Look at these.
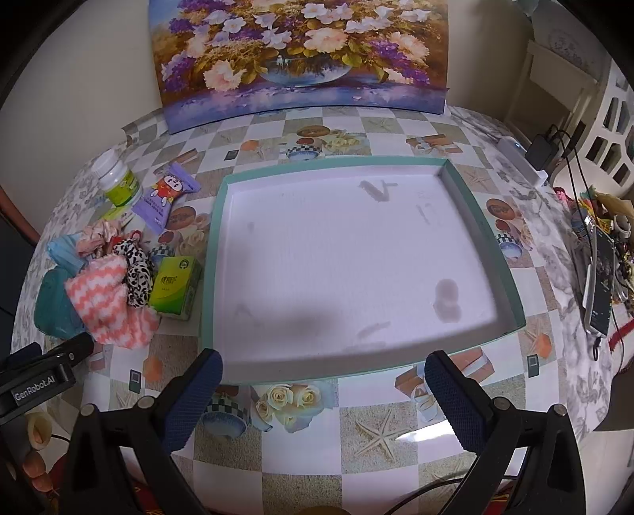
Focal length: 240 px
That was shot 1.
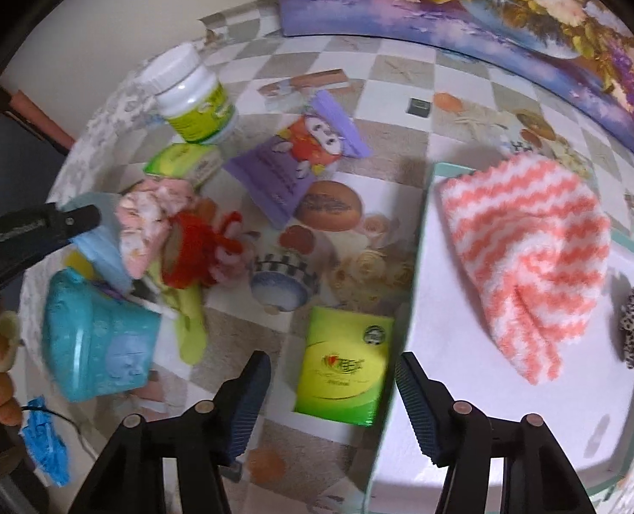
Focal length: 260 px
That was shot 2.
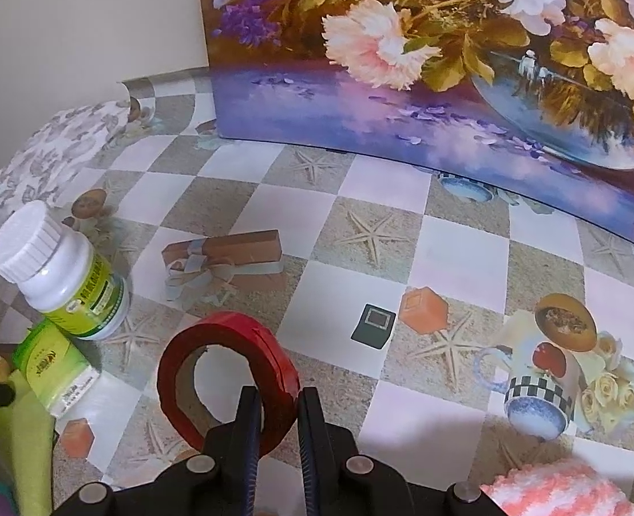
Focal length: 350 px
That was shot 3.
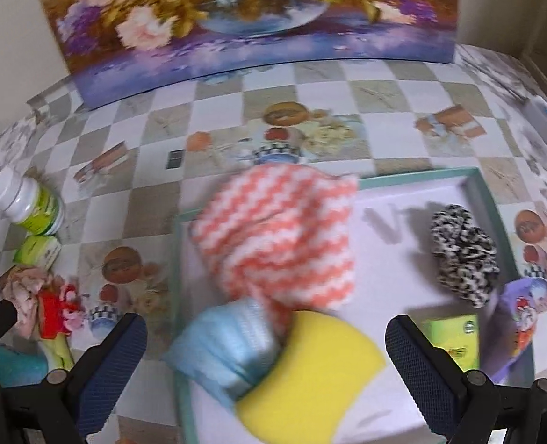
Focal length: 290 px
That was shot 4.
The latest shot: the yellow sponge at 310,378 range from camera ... 16 centimetres
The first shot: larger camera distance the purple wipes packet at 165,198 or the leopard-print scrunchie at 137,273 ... the purple wipes packet
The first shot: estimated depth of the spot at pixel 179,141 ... 37 centimetres
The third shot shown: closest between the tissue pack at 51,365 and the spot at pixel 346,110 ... the tissue pack at 51,365
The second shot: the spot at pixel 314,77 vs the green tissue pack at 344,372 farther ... the spot at pixel 314,77
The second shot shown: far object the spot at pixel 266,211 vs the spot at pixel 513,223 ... the spot at pixel 266,211
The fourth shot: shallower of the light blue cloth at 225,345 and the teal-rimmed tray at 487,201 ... the light blue cloth
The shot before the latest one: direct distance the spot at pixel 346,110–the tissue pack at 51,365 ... 29 centimetres
